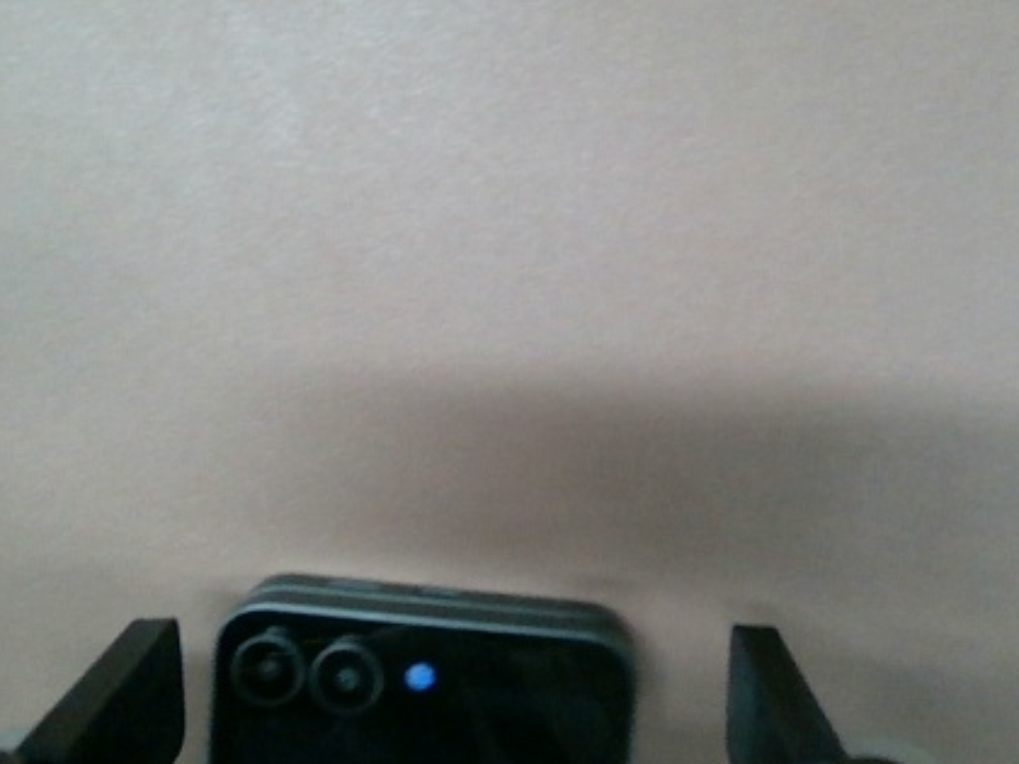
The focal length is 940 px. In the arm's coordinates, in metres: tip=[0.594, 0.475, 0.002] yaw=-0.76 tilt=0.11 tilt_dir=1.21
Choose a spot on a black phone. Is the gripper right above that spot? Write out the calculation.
Black phone: pixel (418, 743)
Going straight down, the gripper lands at: (463, 648)
Gap right in the image ≈ -0.007 m
Gap up in the image ≈ -0.013 m
Image right, in the arm's axes = (cos(yaw), sin(yaw)) = (cos(-0.76), sin(-0.76)) = (0.725, -0.689)
Image up, in the arm's axes = (-sin(yaw), cos(yaw)) = (0.689, 0.725)
Move = gap right × image right + gap up × image up = -0.007 × (0.725, -0.689) + (-0.013) × (0.689, 0.725) = (-0.014, -0.005) m
Goal = tip + move = (0.594, 0.475) + (-0.014, -0.005) = (0.580, 0.470) m
Length of the move = √((-0.014)² + (-0.005)²) = 0.015 m
Lined up (within 0.02 m)? 0.015 < 0.02, so yes
